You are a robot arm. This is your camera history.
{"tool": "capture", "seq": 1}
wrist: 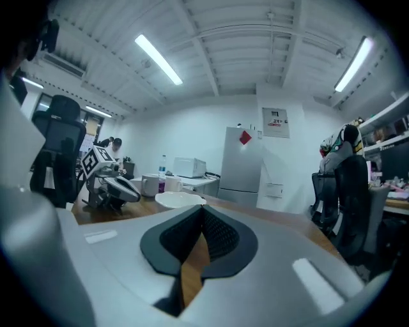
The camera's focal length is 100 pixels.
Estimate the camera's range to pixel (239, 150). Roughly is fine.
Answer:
1.2 meters
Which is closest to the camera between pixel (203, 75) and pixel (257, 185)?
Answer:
Pixel (257, 185)
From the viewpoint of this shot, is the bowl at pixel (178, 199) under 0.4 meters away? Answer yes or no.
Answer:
Yes
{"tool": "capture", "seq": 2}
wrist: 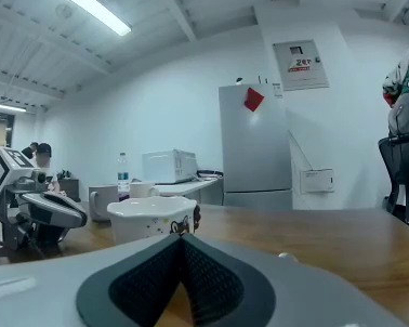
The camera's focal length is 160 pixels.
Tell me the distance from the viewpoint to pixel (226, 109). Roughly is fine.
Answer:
1.2 meters
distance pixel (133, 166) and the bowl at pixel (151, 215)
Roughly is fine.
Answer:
2.3 meters
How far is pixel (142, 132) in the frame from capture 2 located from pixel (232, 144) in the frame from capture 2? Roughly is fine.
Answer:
1.4 meters
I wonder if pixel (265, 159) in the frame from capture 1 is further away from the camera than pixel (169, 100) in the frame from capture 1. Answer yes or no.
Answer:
No
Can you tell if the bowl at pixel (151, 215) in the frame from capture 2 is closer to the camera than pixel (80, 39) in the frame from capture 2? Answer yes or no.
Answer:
Yes
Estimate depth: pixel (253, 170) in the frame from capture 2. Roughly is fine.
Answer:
1.2 meters
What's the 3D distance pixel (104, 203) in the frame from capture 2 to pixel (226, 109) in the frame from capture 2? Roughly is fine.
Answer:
1.1 meters
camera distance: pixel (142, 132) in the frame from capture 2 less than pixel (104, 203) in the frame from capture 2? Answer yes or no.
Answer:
No
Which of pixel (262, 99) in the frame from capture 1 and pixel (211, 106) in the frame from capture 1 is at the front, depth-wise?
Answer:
Pixel (262, 99) in the frame from capture 1
